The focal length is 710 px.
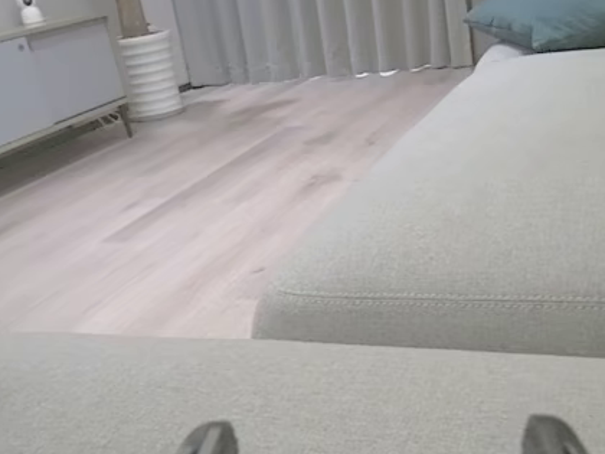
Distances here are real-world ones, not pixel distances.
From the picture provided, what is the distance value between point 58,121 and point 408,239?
2.589 metres

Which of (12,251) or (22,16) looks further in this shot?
(22,16)

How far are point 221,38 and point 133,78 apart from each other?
35.90 inches

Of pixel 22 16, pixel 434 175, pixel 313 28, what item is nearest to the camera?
pixel 434 175

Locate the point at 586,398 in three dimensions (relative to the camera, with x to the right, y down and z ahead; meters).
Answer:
(0.156, 0.092, 0.369)

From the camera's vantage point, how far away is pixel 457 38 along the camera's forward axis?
3.789 metres

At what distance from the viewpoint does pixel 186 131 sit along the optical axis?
333.9 centimetres

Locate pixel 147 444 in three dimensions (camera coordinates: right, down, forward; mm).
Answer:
(-90, 124, 400)

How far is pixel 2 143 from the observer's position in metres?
2.762

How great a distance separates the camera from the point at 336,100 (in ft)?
11.335

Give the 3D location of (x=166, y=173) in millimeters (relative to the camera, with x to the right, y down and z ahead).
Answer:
(-479, -176, 2678)

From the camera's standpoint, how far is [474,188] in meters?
0.766

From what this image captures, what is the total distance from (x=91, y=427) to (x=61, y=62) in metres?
2.850

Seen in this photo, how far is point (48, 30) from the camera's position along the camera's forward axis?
2.999 m

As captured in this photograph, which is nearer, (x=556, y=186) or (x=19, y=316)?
(x=556, y=186)

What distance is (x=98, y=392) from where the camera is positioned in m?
0.479

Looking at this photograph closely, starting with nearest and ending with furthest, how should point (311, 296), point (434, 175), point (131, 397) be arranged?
point (131, 397)
point (311, 296)
point (434, 175)

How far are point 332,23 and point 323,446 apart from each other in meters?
3.859

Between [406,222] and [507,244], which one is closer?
[507,244]

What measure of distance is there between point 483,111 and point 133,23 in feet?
9.562

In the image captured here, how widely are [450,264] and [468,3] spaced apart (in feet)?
11.022

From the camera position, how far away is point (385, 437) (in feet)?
1.189

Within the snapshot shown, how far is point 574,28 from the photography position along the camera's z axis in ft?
5.063
